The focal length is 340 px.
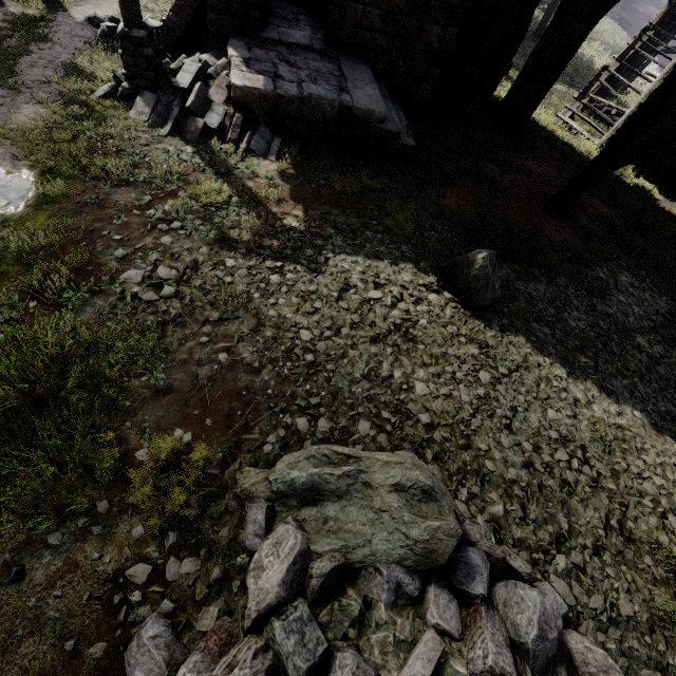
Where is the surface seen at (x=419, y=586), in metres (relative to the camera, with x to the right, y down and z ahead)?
(0.75, 2.26, 3.08)

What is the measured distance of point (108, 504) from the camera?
3.23 meters

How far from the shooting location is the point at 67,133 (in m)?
6.11

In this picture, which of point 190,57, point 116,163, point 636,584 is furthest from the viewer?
point 190,57

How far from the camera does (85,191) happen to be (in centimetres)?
551

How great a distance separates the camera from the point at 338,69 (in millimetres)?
8312

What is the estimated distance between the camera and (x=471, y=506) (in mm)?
4129

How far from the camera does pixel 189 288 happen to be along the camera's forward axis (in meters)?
4.91

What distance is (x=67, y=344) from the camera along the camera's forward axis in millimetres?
3990

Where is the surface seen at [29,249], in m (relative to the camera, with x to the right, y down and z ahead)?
(-4.19, -1.20, 4.59)

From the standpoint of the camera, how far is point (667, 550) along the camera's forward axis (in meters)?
4.45

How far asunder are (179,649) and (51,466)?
6.60 ft

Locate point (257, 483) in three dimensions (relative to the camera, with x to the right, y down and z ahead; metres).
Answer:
(-0.84, 1.50, 3.50)

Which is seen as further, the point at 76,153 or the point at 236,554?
the point at 76,153

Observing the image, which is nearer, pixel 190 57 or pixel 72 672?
pixel 72 672

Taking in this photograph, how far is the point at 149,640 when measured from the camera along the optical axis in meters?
2.66

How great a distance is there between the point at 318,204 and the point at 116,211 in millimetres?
3531

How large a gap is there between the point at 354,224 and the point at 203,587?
608cm

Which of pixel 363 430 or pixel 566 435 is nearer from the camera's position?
pixel 363 430

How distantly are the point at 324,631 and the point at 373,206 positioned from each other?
6.99 meters

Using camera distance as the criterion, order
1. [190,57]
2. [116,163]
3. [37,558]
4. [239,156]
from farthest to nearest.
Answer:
[190,57] > [239,156] > [116,163] > [37,558]

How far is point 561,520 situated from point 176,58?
37.5ft

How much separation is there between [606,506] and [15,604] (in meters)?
6.63
